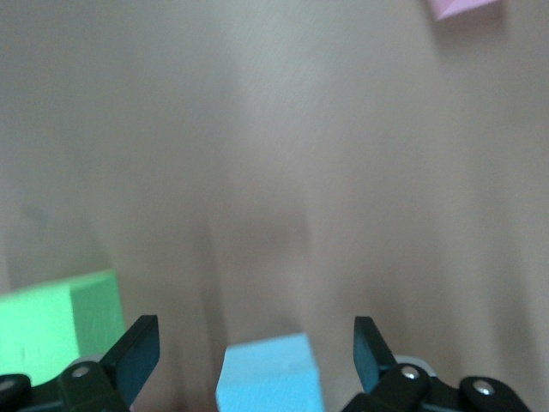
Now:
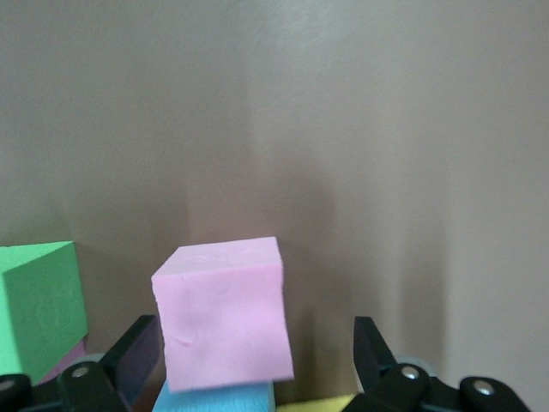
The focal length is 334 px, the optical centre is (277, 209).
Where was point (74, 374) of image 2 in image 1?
on the gripper
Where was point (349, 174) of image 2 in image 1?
[343, 190]
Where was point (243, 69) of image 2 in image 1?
[245, 117]
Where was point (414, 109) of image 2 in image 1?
[387, 132]
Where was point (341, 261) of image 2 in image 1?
[348, 265]
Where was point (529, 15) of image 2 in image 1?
[462, 54]
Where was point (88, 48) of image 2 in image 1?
[123, 115]
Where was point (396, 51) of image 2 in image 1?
[365, 90]
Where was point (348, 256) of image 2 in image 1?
[353, 260]
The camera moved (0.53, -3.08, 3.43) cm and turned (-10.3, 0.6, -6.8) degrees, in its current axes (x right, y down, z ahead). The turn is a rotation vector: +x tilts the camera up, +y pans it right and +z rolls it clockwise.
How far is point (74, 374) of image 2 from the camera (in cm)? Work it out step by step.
Same point in image 1: it moves with the camera, so can't triangulate
Depth ~ 10.3 cm
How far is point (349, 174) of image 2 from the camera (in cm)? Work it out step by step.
Same point in image 1: (343, 190)
Lens distortion: small
Without the rotation = (343, 190) rotated by (10.3, -0.6, 6.8) degrees = (346, 137)
Disparity in y = 137 - 174 = -37 px
Pixels from centre = 137 - 209 = -72 px
Depth = (focal length * move down - pixels from centre * move ahead) / disparity = (334 * (-3.08) - (-72) * 3.43) / (-37) = (-1028.72 - (-246.96)) / (-37) = -781.76 / (-37) = 21.1 cm
